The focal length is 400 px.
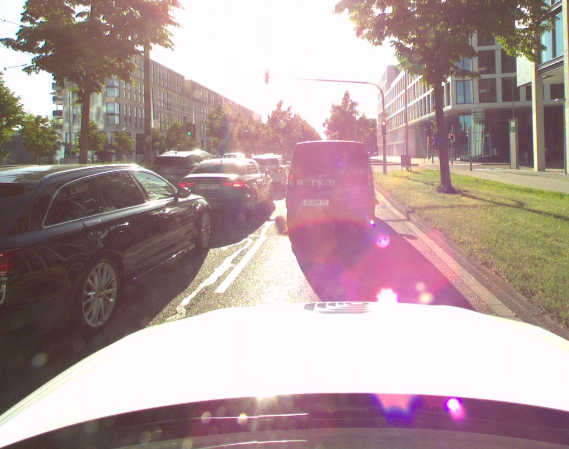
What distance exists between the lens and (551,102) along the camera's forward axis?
4133cm

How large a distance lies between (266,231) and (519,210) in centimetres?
577

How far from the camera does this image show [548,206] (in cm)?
938

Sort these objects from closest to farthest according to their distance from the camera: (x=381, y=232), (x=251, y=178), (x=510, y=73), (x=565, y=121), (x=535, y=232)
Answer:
1. (x=535, y=232)
2. (x=381, y=232)
3. (x=251, y=178)
4. (x=565, y=121)
5. (x=510, y=73)

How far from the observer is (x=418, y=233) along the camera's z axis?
744 cm

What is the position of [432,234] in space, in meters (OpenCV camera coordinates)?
(2.68, 0.18, 7.03)

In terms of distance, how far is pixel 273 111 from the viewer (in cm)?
6792

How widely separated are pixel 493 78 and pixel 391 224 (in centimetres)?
4483

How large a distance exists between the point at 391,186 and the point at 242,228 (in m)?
8.42

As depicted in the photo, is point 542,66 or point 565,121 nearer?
point 565,121

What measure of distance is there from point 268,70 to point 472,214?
56.2ft

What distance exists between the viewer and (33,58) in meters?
12.8

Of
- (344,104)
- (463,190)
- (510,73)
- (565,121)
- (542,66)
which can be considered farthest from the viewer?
(344,104)

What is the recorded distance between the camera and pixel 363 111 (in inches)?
2611

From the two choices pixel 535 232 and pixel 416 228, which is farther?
pixel 416 228

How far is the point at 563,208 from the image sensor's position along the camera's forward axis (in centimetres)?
886

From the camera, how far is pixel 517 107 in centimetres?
4423

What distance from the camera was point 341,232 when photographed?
776 centimetres

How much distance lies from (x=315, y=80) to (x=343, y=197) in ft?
55.5

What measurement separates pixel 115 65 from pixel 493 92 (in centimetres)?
4327

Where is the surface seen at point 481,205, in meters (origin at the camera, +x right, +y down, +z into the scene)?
(4.89, -0.42, 9.46)

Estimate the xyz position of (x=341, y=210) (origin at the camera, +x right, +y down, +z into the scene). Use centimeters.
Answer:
(113, -27, 762)

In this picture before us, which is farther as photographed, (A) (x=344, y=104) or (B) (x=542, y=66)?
(A) (x=344, y=104)
